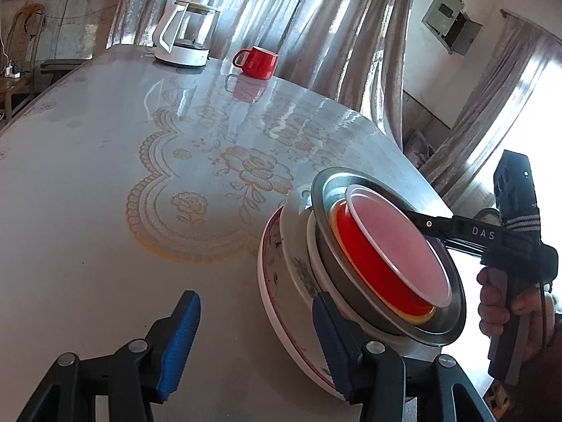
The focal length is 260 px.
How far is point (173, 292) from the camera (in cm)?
16.0
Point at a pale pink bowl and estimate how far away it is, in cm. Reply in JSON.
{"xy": [390, 232], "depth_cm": 18.3}
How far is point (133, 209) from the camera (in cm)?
19.1
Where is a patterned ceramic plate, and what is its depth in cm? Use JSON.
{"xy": [290, 318], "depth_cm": 14.2}
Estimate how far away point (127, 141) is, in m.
0.246
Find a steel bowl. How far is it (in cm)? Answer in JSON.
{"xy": [445, 326], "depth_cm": 13.7}
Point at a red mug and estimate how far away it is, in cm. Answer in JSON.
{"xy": [258, 65], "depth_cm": 60.4}
